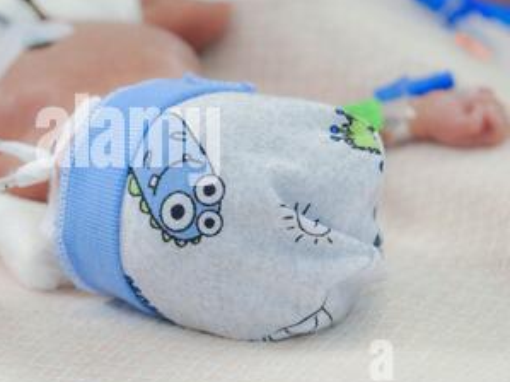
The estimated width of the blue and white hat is 88 mm.
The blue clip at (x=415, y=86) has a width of 7 mm.
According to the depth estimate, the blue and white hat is 600 mm from the camera.
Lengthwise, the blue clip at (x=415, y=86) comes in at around 34 mm.
